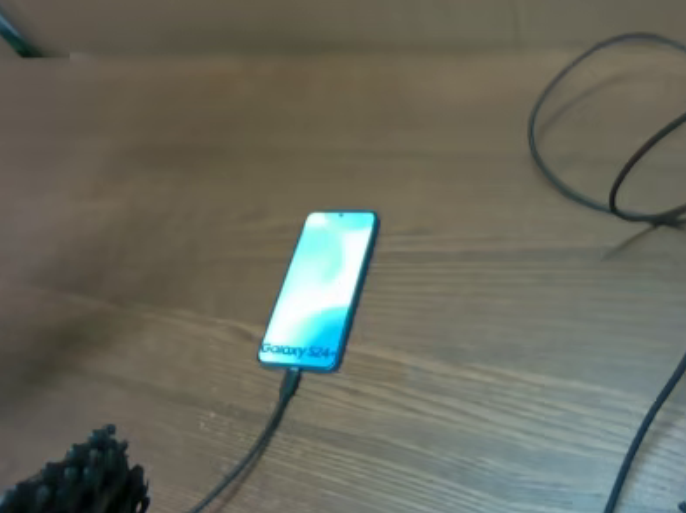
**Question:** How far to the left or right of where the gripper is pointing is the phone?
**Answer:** Centering the tool tip on the phone calls for a sideways translation of 3.9 inches left.

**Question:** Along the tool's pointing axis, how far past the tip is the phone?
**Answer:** To be level with the phone, the gripper must still advance 14.5 inches.

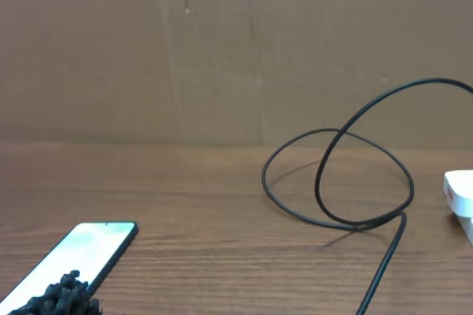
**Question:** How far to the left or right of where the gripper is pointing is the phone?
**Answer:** Centering the tool tip on the phone calls for a sideways translation of 8.6 inches left.

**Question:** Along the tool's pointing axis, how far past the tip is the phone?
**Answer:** To be level with the phone, the gripper must still advance 10.1 inches.

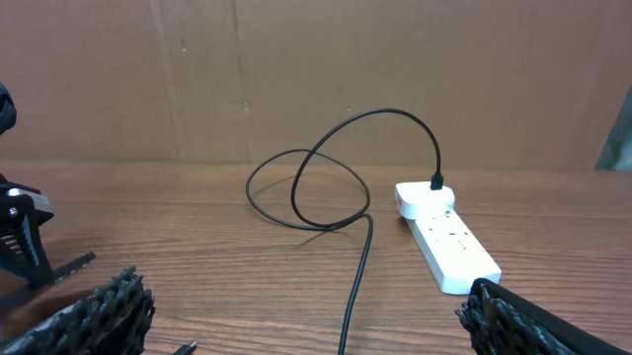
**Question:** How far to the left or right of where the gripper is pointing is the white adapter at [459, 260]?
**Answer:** Centering the tool tip on the white adapter at [459, 260] calls for a sideways translation of 6.1 inches right.

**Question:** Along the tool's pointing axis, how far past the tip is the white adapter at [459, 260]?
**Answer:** To be level with the white adapter at [459, 260], the gripper must still advance 7.9 inches.

